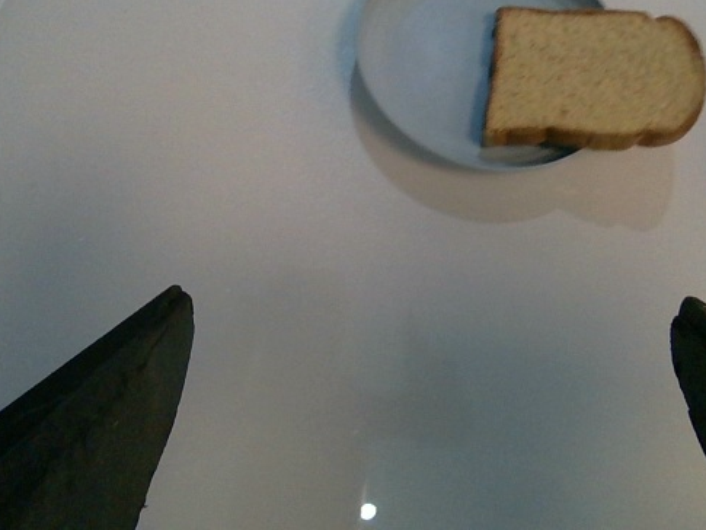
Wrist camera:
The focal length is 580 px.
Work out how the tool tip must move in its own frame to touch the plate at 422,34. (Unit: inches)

1.1 right / 1.9 down / 14.1 forward

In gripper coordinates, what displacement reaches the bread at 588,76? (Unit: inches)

5.2 right / 2.3 down / 11.5 forward

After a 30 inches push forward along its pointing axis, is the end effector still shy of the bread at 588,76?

No

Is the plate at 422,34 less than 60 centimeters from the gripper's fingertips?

Yes

